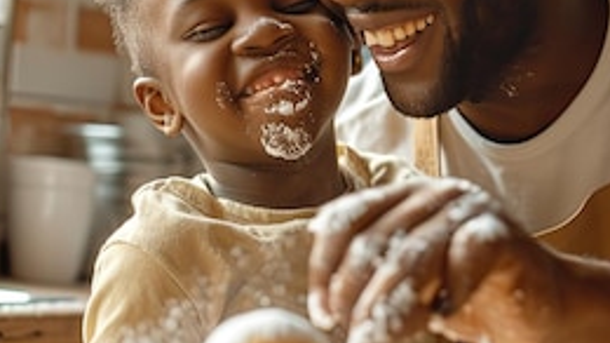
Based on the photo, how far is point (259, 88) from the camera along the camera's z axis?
1.40m

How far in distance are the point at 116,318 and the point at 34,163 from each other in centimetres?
145

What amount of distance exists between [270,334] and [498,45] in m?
0.76

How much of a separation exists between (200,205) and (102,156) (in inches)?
53.9

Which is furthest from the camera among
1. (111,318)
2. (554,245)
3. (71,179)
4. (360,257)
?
(71,179)

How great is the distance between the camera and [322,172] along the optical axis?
4.77 ft

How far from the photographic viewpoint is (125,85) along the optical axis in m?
3.00

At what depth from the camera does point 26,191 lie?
8.75 ft

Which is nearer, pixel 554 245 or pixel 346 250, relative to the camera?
pixel 346 250

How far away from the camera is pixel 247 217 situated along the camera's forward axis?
4.54 feet

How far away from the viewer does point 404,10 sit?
137 cm

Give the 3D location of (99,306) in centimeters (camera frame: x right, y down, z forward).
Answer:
(-14, 9, 128)

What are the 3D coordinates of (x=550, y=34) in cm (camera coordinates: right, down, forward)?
(21, -11, 155)

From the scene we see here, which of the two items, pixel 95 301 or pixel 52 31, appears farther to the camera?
pixel 52 31

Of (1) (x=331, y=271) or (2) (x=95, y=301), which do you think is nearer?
(1) (x=331, y=271)

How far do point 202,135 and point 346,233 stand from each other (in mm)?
586

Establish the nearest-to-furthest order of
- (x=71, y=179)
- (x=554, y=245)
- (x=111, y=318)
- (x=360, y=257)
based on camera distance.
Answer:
(x=360, y=257)
(x=111, y=318)
(x=554, y=245)
(x=71, y=179)

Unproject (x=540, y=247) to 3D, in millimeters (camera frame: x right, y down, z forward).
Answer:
(118, 38, 929)

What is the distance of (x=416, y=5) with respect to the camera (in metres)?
1.38

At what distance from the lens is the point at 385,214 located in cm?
88

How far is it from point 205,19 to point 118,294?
0.86 feet

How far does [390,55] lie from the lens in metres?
1.39

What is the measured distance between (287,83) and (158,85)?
0.56ft
